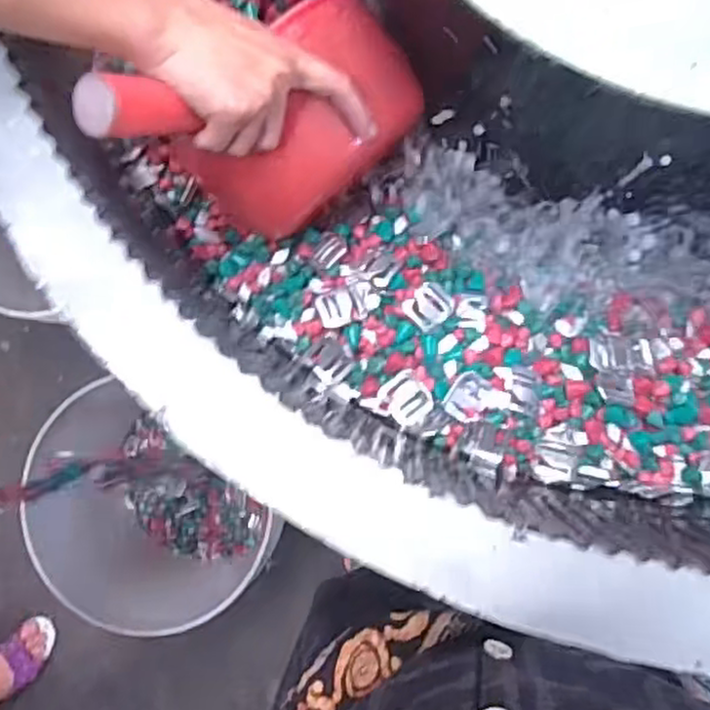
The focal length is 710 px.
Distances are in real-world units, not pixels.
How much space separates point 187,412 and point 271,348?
0.615 feet

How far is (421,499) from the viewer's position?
1.188 ft

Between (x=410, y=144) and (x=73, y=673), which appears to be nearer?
(x=410, y=144)

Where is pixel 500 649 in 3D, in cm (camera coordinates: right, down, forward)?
(6.9, 13.9, 35.3)

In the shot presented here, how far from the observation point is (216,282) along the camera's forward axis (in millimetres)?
535

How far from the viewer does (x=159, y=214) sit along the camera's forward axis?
0.546 meters

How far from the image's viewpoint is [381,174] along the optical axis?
21.47 inches

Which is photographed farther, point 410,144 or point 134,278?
point 410,144

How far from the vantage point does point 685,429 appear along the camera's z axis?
1.716 feet

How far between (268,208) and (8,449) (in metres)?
1.064

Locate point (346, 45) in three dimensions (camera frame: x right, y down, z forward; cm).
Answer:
(-0.6, -19.7, 44.3)

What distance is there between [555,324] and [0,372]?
3.683ft

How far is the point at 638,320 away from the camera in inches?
21.48

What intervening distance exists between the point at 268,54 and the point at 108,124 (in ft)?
0.328

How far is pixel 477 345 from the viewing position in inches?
21.09

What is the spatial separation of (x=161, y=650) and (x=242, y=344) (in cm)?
87.9

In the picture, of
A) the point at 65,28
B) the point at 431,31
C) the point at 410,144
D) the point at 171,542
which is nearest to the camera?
the point at 65,28

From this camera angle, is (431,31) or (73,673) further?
(73,673)

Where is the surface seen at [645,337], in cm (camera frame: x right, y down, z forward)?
(21.5, -1.4, 54.1)

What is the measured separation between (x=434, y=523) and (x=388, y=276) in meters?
0.226

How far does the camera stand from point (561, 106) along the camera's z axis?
49.7 cm

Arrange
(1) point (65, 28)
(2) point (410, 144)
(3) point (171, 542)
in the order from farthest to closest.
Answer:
(3) point (171, 542) → (2) point (410, 144) → (1) point (65, 28)

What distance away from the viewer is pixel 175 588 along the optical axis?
1.148 m
